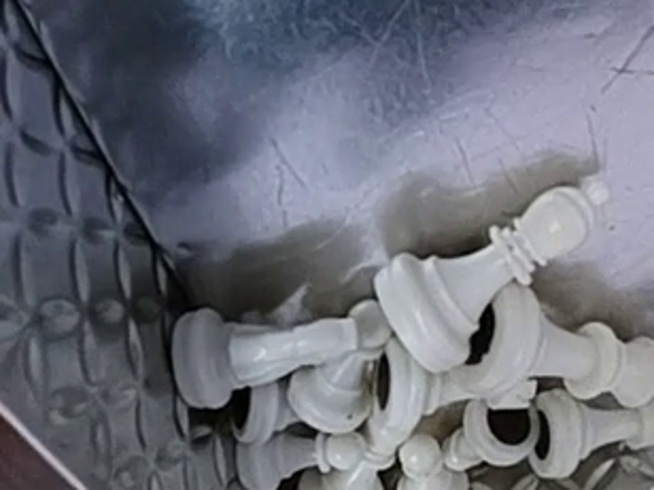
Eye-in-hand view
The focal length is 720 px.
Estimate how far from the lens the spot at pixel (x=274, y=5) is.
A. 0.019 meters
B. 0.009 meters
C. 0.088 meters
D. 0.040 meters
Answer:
C. 0.088 meters
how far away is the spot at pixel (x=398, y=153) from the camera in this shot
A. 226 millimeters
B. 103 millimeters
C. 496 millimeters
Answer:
B. 103 millimeters
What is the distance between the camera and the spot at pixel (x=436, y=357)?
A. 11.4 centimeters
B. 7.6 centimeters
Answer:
A. 11.4 centimeters
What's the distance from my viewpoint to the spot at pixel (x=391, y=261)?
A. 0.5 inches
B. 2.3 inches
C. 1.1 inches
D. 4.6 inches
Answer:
D. 4.6 inches
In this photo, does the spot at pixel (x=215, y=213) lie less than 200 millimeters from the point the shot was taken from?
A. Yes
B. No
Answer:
A. Yes
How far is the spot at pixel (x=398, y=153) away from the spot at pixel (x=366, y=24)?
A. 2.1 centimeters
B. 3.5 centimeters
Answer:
A. 2.1 centimeters
